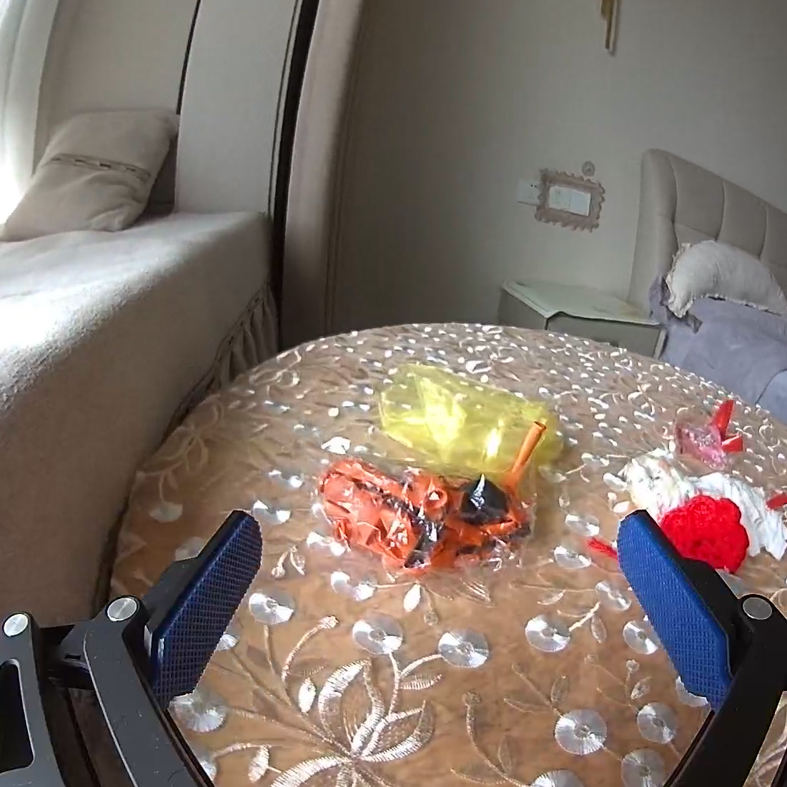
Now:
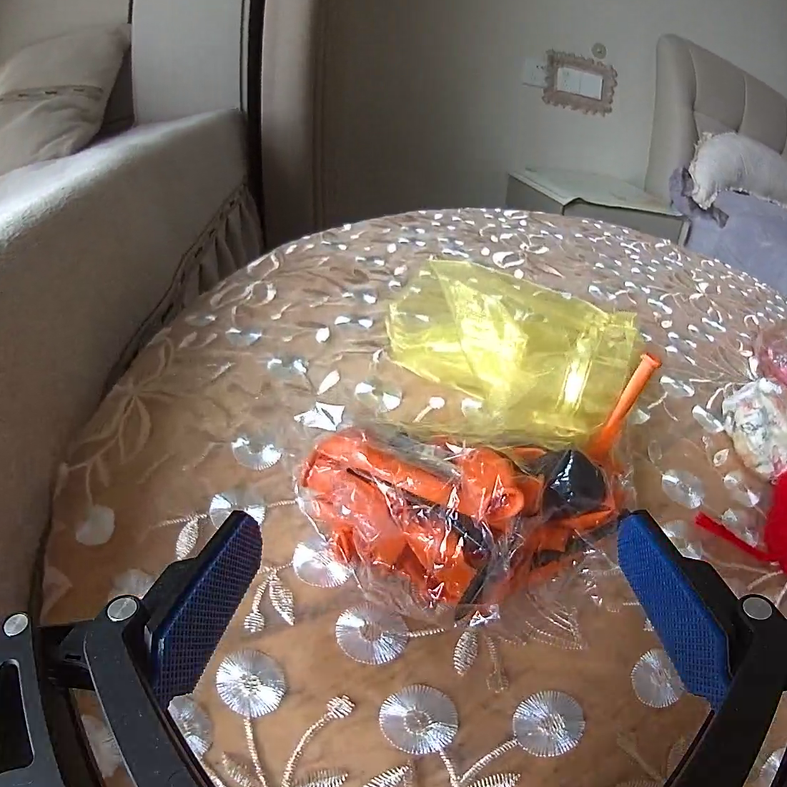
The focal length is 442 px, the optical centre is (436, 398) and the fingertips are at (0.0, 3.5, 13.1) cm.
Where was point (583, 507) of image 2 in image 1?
[491, 514]
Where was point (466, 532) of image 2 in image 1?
[413, 512]
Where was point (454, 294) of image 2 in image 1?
[422, 387]
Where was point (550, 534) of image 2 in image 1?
[467, 529]
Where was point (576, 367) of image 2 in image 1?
[495, 432]
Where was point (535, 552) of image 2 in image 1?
[459, 542]
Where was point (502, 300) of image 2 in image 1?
[455, 394]
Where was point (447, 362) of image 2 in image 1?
[416, 431]
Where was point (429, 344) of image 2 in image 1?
[405, 419]
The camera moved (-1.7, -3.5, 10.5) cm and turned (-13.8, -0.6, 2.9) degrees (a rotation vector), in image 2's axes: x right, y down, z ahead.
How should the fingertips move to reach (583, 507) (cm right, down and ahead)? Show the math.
Same point in image 1: (491, 514)
Lens distortion: small
Corrected for the turn = (491, 514) rotated by (13.8, 0.6, -2.9) degrees = (497, 402)
Parallax in y = 402 - 507 = -105 px
Pixels from centre = 402 - 398 = 4 px
Depth = (focal length · move down - pixels from centre · move ahead) / parallax = (442 · (-3.5) - 4 · 10.5) / (-105) = (-1547 - 42) / (-105) = -1589 / (-105) = 15.1 cm
Right of the camera ≈ 5.3 cm
Down from the camera ≈ 4.0 cm
Offset = (right, down, depth) - fingertips = (5.3, 4.0, 15.1) - (0.0, 3.5, 13.1) = (5.3, 0.5, 2.0) cm
Would the fingertips close on that exact spot? no
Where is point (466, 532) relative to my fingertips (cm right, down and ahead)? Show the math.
Same point in image 1: (413, 512)
Lens distortion: small
Corrected for the turn = (413, 512) rotated by (13.8, 0.6, -2.9) degrees = (421, 404)
Parallax in y = 404 - 532 = -128 px
Pixels from centre = 404 - 398 = 6 px
Depth = (focal length · move down - pixels from centre · move ahead) / parallax = (442 · (-3.5) - 6 · 10.5) / (-128) = (-1547 - 63) / (-128) = -1610 / (-128) = 12.6 cm
Right of the camera ≈ 0.9 cm
Down from the camera ≈ 4.0 cm
Offset = (right, down, depth) - fingertips = (0.9, 4.0, 12.6) - (0.0, 3.5, 13.1) = (0.9, 0.5, -0.5) cm
Would the fingertips close on that exact spot? yes
